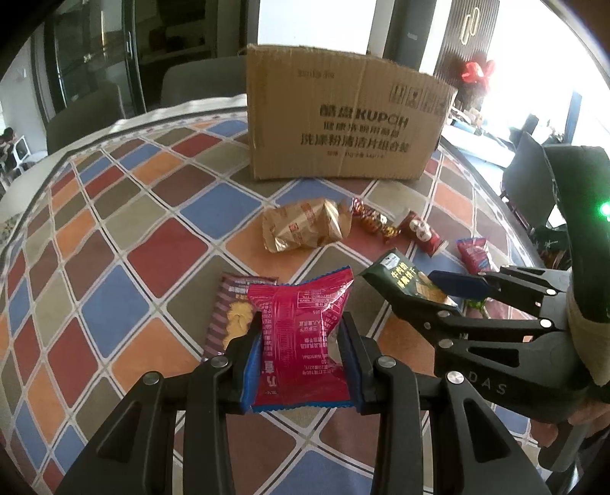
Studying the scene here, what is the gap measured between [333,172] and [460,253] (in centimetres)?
17.6

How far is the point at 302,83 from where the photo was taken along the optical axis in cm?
16.5

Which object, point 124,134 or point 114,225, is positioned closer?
point 114,225

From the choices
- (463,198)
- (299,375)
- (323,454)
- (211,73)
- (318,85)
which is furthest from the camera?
(211,73)

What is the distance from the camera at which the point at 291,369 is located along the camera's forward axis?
0.091m

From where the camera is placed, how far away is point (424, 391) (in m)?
0.063

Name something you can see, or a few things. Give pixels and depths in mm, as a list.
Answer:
- purple packet (233, 312): 161 mm
- magenta snack packet (301, 335): 96 mm
- round table (153, 263): 186 mm

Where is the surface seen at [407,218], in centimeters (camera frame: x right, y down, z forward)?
(11.1, -4.2, 22.6)

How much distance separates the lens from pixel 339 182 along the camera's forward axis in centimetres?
27.2

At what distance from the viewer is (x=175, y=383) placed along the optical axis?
0.217 feet

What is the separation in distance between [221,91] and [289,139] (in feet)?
1.440

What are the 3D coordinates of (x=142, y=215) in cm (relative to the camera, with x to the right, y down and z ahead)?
(-18.1, -4.9, 21.7)

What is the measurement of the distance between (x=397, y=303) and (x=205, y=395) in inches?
5.31

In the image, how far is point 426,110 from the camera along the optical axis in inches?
7.67

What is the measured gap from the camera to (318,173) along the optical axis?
0.258 metres

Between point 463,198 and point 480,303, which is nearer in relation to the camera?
point 480,303

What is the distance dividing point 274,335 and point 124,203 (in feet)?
0.879

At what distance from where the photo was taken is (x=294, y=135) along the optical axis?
211 millimetres
